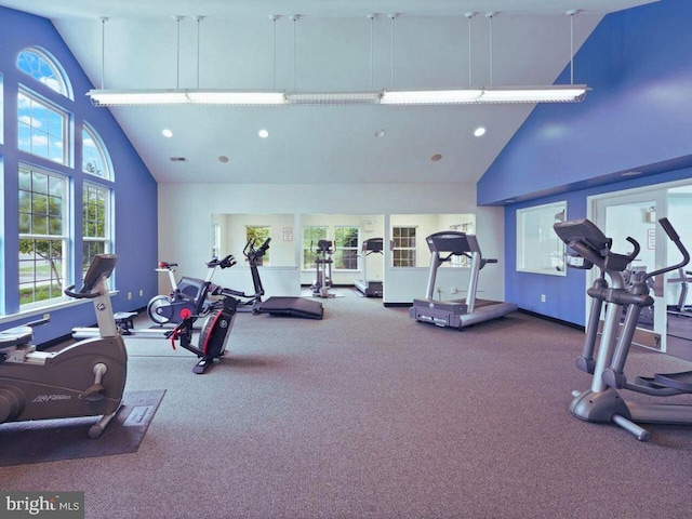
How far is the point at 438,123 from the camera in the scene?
562 centimetres

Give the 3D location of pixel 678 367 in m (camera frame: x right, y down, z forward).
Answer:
(3.53, 1.14, 3.73)

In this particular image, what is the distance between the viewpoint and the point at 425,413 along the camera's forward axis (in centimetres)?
263

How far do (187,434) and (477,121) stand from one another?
221 inches

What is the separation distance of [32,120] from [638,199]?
23.9 ft

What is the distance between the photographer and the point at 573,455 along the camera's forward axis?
211 cm

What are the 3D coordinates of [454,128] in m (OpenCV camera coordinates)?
(1.76, -2.13, 5.70)

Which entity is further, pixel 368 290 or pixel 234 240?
pixel 234 240

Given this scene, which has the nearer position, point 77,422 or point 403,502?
point 403,502

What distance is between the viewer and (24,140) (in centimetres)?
389

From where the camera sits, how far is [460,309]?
521cm

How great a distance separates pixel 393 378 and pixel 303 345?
1.49 m

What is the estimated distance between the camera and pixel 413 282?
7215mm

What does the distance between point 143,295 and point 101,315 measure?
14.5 feet

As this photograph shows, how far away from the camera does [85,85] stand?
4816 mm

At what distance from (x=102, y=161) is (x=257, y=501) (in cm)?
559

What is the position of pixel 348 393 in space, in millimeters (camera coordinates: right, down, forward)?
(23, 1133, 2984)

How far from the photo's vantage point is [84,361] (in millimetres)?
2330

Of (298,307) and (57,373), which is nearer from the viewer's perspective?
(57,373)

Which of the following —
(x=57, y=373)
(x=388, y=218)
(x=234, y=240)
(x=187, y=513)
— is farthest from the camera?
(x=234, y=240)

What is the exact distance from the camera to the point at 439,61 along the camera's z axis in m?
4.61

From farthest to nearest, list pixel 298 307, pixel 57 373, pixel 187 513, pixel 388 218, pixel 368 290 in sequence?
pixel 368 290 → pixel 388 218 → pixel 298 307 → pixel 57 373 → pixel 187 513

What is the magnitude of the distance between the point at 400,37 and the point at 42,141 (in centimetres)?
447
